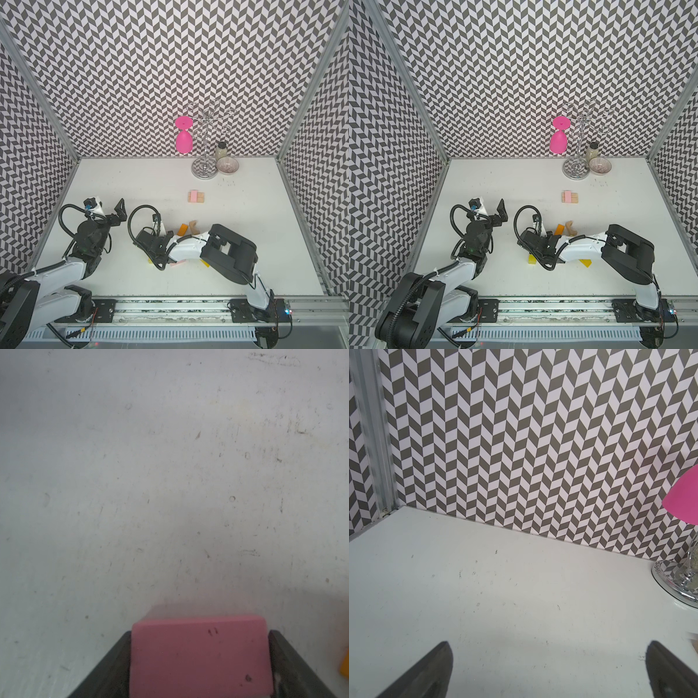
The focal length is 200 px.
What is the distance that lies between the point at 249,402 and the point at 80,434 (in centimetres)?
11.5

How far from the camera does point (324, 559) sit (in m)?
0.09

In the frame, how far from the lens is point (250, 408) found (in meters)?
0.13

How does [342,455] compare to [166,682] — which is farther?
[342,455]

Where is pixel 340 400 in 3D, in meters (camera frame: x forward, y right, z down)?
(0.124, 0.114, -0.079)

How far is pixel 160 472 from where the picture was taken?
0.407ft

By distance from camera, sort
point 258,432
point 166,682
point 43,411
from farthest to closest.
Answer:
point 43,411 > point 258,432 > point 166,682

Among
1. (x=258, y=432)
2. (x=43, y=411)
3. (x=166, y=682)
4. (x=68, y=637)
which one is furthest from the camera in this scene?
(x=43, y=411)

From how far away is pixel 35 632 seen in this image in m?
0.10

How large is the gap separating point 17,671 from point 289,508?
160 mm

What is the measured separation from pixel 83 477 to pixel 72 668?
0.10 meters

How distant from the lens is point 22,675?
99mm

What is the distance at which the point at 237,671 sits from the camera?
7.6 cm

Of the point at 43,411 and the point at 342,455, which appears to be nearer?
the point at 342,455

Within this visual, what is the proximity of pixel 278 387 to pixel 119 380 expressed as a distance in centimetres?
11.3

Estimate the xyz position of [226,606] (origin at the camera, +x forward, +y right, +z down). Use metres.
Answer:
(0.095, 0.027, 0.040)

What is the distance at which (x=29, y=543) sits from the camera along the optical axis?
0.12 m

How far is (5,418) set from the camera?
0.496 ft

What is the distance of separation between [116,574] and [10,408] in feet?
0.44

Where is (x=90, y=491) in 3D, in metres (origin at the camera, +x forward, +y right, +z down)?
(0.126, -0.049, -0.017)

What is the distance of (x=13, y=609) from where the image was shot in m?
0.11

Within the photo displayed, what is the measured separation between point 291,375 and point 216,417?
0.209 feet

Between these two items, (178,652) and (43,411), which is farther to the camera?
(43,411)
